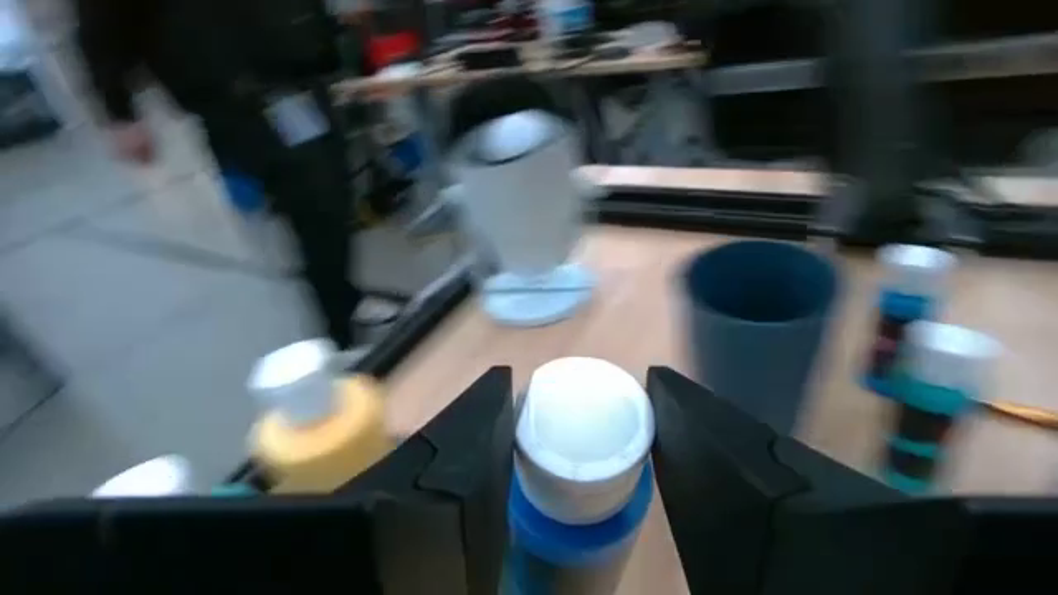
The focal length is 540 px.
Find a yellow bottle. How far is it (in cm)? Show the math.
Location: (318, 435)
Opposite edges: (251, 431), (380, 401)
Span in the image = sqrt((380 - 251)^2 + (431 - 401)^2) = 132 px
Real span: about 5.2 cm
Depth = focal length * real span / span in the image = 540 * 5.2 / 132 = 21.3 cm
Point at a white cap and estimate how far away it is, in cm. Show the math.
Location: (586, 415)
Opposite edges: (551, 516), (609, 362)
Span in the image = sqrt((609 - 551)^2 + (516 - 362)^2) = 165 px
Real span: about 3.1 cm
Depth = focal length * real span / span in the image = 540 * 3.1 / 165 = 10.1 cm
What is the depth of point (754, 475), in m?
0.063
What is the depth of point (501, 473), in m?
0.086
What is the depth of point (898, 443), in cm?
28.2
